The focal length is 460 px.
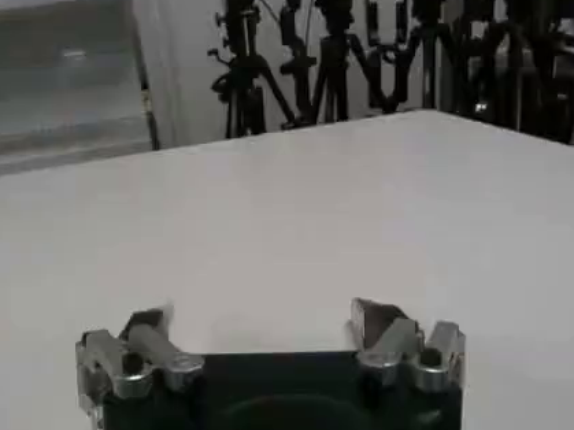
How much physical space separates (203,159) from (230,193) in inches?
6.21

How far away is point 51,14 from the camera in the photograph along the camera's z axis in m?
1.269

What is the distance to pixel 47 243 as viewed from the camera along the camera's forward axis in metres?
0.382

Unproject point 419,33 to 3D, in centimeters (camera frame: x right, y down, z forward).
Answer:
(36.8, -50.6, 129.2)

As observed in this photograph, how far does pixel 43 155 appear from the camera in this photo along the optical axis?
1033 mm

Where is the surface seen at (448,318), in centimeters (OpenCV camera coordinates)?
(8.1, 5.2, 23.4)

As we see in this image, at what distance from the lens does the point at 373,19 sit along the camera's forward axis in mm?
1333

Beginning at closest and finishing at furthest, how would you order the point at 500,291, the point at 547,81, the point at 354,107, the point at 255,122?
the point at 500,291 < the point at 255,122 < the point at 547,81 < the point at 354,107

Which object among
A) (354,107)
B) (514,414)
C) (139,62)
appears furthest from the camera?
(354,107)

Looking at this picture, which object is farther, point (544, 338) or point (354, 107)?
point (354, 107)

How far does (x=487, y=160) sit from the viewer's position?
0.462m

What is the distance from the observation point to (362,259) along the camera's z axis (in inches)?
11.85

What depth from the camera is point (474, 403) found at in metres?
0.181

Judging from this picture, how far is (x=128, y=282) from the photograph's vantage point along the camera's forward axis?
0.988ft

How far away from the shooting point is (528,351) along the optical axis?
20.6cm

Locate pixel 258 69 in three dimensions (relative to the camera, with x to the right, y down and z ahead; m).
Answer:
(-0.072, -0.351, 1.095)

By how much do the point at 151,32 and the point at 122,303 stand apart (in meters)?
1.338

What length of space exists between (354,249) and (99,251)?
201mm

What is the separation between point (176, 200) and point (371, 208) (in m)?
0.195

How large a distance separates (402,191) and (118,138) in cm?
89.6

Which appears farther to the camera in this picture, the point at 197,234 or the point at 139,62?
the point at 139,62

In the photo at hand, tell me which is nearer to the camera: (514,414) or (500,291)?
(514,414)

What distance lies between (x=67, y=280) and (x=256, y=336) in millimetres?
163
